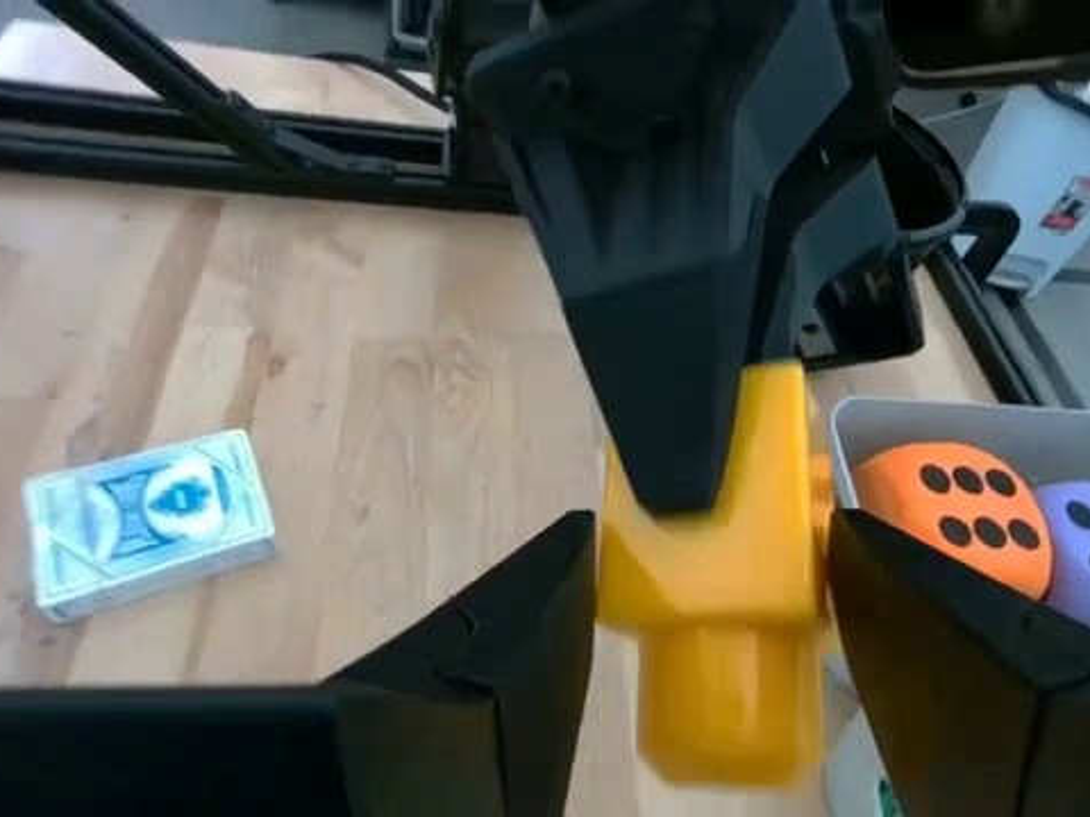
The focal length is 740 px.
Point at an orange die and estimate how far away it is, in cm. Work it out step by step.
Pixel: (934, 486)
Endpoints: (878, 456), (1051, 547)
Span in pixels = sqrt((1051 - 878)**2 + (547 - 456)**2) = 195 px
Actual span ~ 9.0 cm
Depth = focal length * actual span / span in pixels = 740 * 9.0 / 195 = 34.2 cm
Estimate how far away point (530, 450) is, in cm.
41.9
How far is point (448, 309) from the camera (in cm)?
47.2
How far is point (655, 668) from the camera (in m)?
0.106
